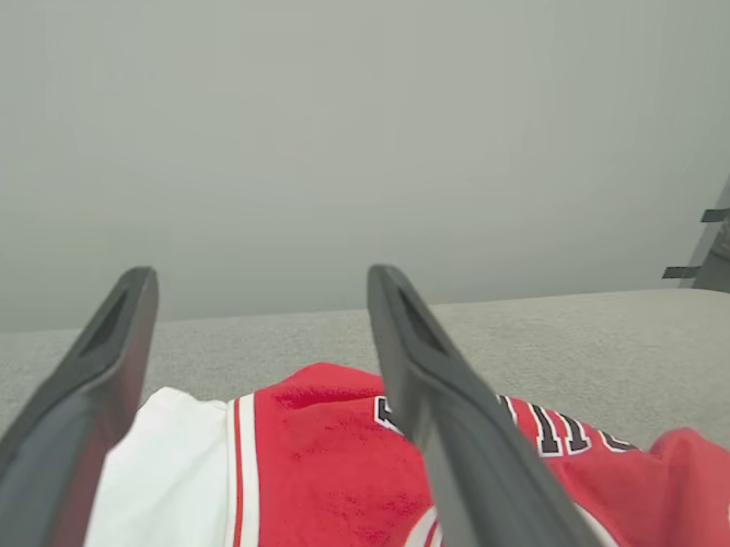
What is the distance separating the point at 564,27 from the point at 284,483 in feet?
1.934

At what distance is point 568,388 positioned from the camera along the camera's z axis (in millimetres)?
443

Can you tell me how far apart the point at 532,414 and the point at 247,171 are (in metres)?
0.405

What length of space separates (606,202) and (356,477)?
0.626 m

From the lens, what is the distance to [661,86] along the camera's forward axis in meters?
0.730

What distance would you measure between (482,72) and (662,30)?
0.223 meters

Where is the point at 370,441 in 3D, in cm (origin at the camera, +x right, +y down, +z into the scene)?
(0.2, 9.5, 31.8)

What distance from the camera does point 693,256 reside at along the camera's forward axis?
2.950ft

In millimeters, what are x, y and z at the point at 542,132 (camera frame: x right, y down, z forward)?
(212, -174, 709)

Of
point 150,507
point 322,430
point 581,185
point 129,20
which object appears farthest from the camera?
point 581,185

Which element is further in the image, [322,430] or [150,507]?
[322,430]

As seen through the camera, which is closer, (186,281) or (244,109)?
(244,109)

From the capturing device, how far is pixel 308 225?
672mm

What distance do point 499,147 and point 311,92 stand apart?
0.250m

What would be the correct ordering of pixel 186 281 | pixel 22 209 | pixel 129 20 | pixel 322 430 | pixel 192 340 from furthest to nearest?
pixel 186 281, pixel 22 209, pixel 129 20, pixel 192 340, pixel 322 430

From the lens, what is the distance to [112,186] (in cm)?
56.4

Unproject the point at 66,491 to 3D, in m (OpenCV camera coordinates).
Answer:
(-0.036, 0.027, 0.060)

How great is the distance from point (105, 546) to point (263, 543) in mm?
78

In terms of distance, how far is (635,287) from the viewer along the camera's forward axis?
2.941ft

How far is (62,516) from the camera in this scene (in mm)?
59

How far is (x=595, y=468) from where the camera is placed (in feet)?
1.008

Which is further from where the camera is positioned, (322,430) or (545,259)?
(545,259)

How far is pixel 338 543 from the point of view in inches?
10.65
